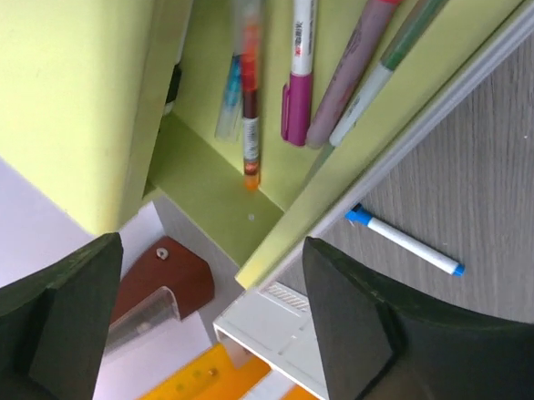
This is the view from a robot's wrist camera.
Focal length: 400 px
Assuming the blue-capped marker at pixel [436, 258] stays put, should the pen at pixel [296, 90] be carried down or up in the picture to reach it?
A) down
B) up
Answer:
A)
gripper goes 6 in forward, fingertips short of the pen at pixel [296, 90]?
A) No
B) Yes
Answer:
A)
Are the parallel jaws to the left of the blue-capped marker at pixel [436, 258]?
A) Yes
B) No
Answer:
A)
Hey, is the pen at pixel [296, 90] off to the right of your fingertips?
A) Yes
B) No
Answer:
A)
